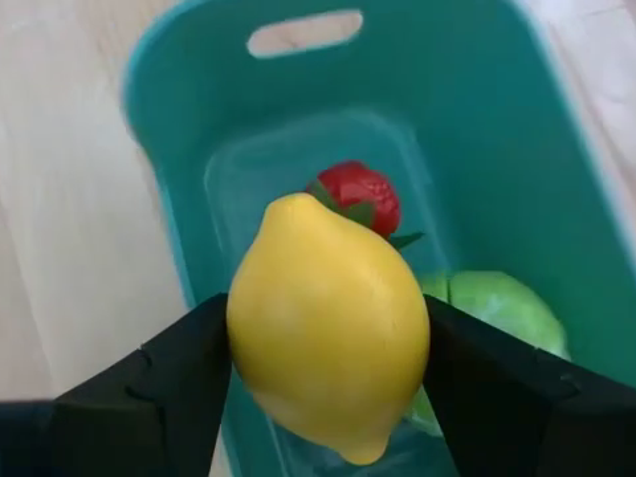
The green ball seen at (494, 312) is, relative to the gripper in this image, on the right.
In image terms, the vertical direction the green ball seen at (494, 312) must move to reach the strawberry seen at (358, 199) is up.
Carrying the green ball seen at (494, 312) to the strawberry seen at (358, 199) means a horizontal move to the left in the frame.
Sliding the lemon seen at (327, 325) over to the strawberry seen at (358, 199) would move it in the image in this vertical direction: up.
